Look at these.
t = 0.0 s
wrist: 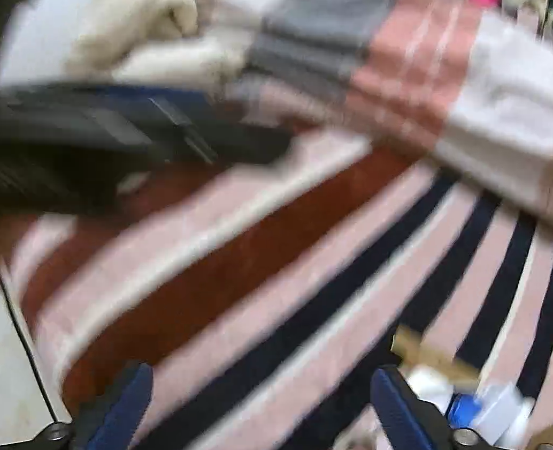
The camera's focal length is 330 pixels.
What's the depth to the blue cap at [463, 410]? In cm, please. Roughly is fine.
20 centimeters
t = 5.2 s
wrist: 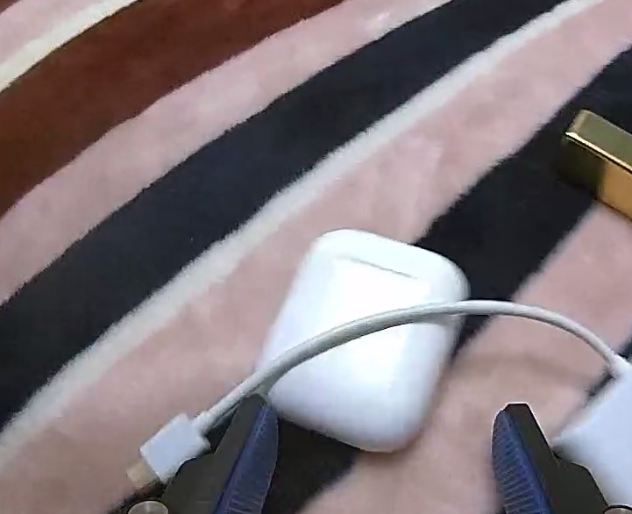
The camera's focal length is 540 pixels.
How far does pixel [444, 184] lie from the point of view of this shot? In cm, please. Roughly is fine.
16 centimeters
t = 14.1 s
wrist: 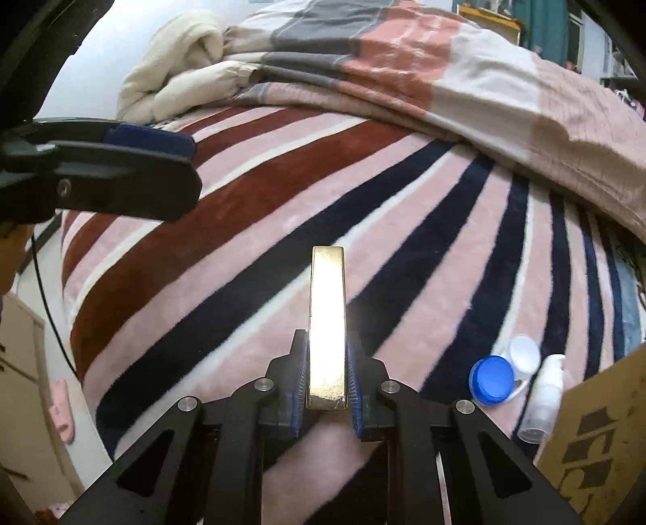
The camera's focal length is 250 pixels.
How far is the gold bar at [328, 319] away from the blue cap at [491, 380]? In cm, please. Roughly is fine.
10 centimeters
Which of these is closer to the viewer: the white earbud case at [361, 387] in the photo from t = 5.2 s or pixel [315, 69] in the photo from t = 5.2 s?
the white earbud case at [361, 387] in the photo from t = 5.2 s
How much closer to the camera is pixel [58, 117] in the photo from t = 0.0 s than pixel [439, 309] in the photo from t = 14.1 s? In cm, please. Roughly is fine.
9 centimeters
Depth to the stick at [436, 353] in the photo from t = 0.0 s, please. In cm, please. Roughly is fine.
23 centimeters
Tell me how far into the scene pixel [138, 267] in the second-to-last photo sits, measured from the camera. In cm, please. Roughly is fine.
15 centimeters
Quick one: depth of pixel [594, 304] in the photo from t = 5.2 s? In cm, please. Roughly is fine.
14 centimeters
